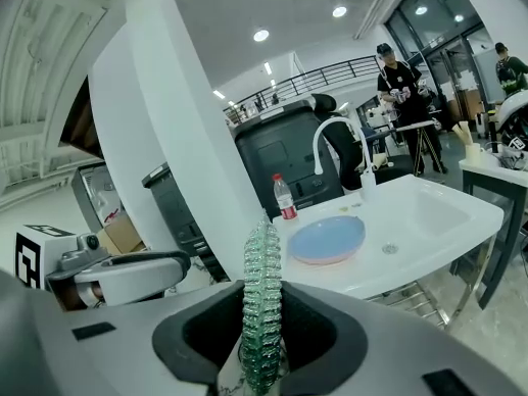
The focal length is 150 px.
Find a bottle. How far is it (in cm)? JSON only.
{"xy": [282, 193], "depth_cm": 61.0}
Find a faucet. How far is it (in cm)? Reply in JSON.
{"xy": [368, 182], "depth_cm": 53.4}
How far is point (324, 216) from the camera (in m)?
0.614
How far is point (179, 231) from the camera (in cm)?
104.6
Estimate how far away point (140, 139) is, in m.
1.066
